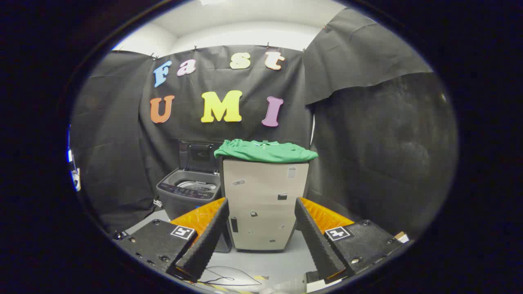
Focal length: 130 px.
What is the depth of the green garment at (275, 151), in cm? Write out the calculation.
Actual size ≈ 40.2 cm
Opposite edges: (218, 148), (317, 154)
Apparent size = √((317 - 218)² + (154 - 148)²) = 99 px
Distance from the camera = focal length × actual size / apparent size = 130 × 40.2 / 99 = 52.8 cm
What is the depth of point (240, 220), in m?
0.60
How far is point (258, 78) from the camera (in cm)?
100.6
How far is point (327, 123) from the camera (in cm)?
84.9
